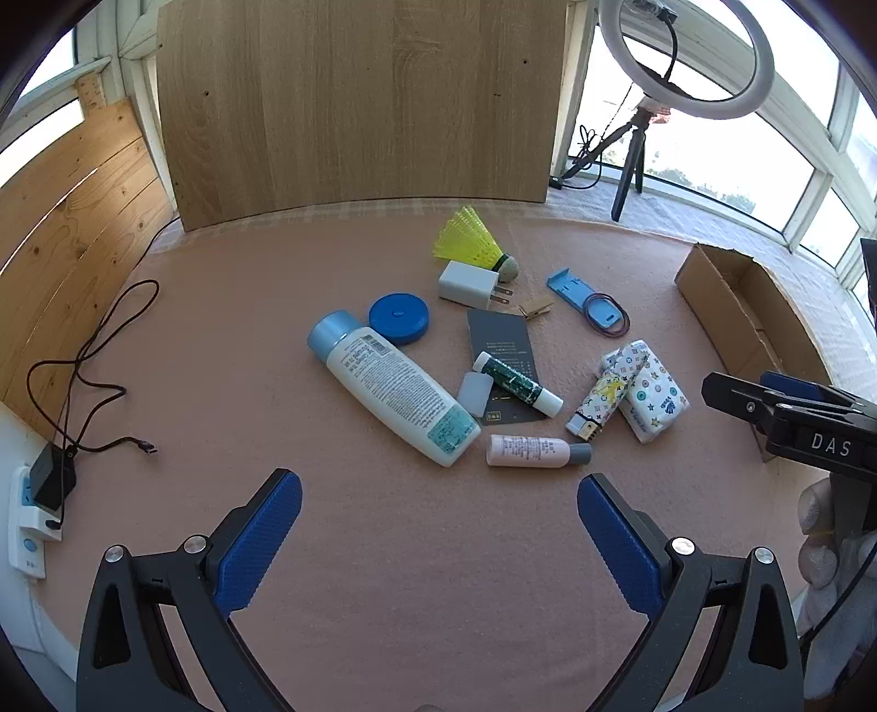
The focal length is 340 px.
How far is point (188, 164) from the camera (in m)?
0.305
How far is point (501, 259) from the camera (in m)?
0.297
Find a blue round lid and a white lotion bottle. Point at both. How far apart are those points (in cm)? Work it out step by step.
Blue round lid: pixel (400, 317), depth ~ 26.8 cm
White lotion bottle: pixel (400, 394), depth ~ 21.6 cm
Offset across the image ~ 5.8 cm
Depth offset = 26.8 - 21.6 = 5.2 cm
Total distance = sqrt(offset across the image**2 + depth offset**2) = sqrt(5.8**2 + 5.2**2) = 7.8 cm
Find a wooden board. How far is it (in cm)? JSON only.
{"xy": [294, 102], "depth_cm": 28.6}
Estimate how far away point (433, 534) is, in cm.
19.1
